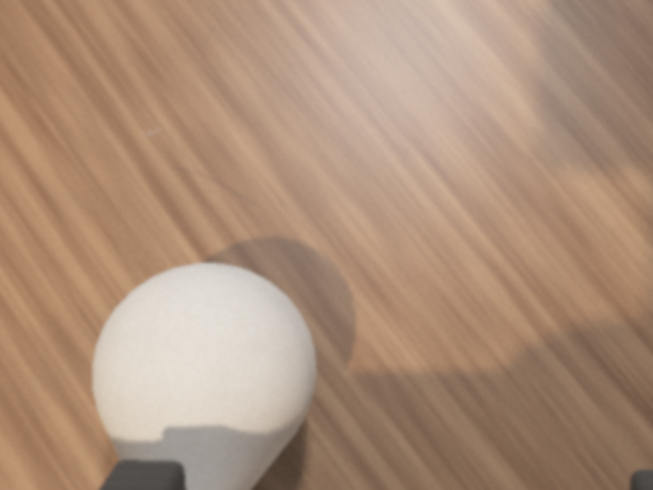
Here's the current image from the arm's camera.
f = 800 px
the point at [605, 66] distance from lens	183 millimetres
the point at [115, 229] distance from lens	173 millimetres
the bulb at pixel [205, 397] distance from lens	126 millimetres
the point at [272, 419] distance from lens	131 millimetres
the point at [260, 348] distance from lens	130 millimetres
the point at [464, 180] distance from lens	175 millimetres
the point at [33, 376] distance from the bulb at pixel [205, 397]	54 millimetres
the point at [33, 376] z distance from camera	164 millimetres
